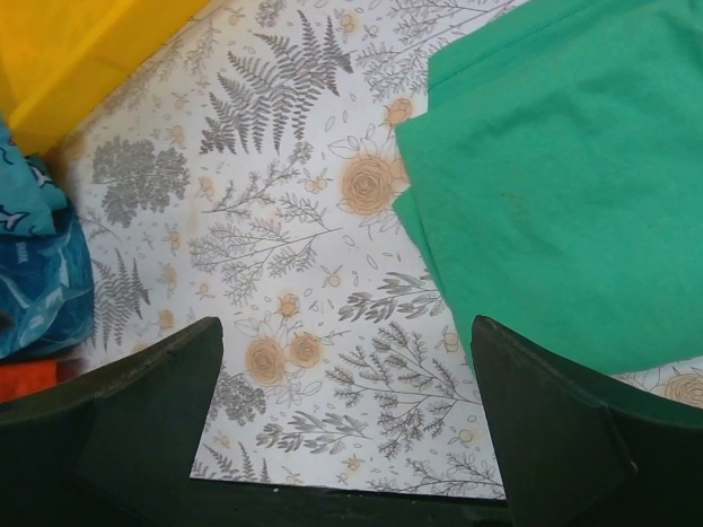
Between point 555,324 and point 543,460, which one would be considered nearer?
point 543,460

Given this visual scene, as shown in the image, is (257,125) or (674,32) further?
(257,125)

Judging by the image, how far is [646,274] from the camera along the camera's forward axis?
0.792ft

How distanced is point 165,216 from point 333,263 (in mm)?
182

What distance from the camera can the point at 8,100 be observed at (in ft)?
1.614

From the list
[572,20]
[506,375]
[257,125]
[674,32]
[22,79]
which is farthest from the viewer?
[22,79]

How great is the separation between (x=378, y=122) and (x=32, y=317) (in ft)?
1.225

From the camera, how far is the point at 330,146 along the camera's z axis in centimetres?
34.4

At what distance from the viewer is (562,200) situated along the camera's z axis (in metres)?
0.257

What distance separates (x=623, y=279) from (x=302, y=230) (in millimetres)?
224

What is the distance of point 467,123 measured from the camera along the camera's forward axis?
0.909 ft

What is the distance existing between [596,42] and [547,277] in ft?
0.427

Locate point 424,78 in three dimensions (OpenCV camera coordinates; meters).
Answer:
(0.051, -0.129, 0.311)

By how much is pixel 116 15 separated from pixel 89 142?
0.518 feet

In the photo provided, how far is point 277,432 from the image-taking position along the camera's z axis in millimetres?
378

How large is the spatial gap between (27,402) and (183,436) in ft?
0.144

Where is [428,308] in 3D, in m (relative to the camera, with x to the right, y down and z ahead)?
(0.055, 0.032, 0.318)

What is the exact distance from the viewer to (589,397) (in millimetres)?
81

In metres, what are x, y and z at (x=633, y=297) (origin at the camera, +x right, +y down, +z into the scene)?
(0.157, 0.019, 0.244)

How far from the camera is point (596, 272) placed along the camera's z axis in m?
0.252

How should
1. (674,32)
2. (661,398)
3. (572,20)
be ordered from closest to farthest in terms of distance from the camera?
(661,398), (674,32), (572,20)

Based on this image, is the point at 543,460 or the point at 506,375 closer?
the point at 543,460

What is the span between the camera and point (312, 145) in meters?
0.350
